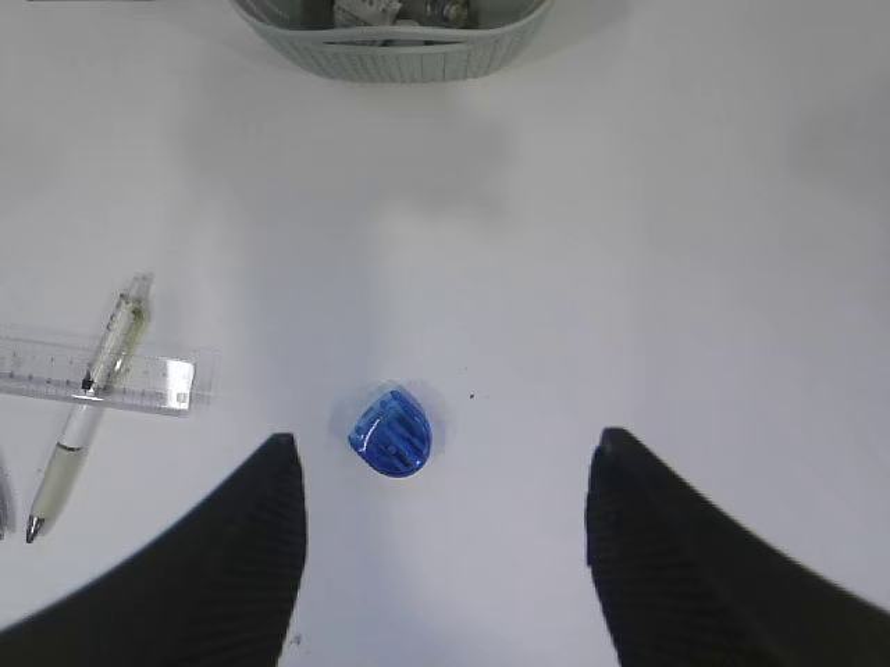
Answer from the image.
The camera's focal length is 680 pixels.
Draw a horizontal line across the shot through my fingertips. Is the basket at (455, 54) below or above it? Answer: Above
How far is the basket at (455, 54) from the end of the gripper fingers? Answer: Around 22.4 cm
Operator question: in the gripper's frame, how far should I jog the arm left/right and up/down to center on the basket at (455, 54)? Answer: Right: 1.1 cm and up: 5.0 cm
